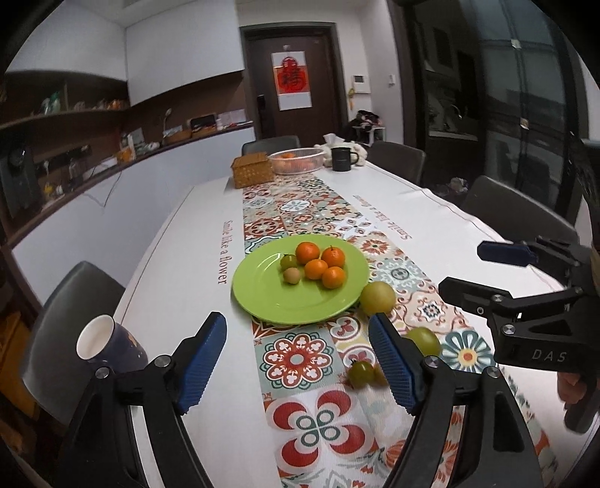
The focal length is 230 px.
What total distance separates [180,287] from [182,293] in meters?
0.023

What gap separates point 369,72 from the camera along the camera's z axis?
1743 mm

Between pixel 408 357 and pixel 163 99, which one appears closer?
pixel 408 357

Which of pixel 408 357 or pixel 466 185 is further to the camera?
pixel 466 185

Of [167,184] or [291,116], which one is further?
[291,116]

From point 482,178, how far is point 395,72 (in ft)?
5.531

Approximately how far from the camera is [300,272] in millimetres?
389

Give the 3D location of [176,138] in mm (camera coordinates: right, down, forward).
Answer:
(-1060, -1018, 1630)

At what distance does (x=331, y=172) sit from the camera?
2.992ft

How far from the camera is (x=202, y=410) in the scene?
208 mm

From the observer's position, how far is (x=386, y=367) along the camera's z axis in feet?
0.292

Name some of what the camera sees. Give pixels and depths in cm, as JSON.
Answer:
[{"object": "green plate", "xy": [263, 297], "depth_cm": 34.6}, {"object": "small green tomato", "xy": [361, 372], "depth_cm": 21.2}, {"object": "yellow pear", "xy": [377, 298], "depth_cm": 27.3}, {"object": "dark blue mug", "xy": [109, 345], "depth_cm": 19.1}, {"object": "wicker box", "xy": [252, 171], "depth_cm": 85.6}, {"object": "green fruit", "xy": [424, 340], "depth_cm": 20.4}]

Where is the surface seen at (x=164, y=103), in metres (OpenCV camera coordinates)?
(-1.240, -1.419, 1.538)

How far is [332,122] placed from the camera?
220.1 centimetres

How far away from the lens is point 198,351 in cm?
8.2

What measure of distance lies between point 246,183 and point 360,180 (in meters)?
0.445

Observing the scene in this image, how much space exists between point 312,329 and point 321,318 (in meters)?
0.024

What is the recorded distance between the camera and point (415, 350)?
80 millimetres
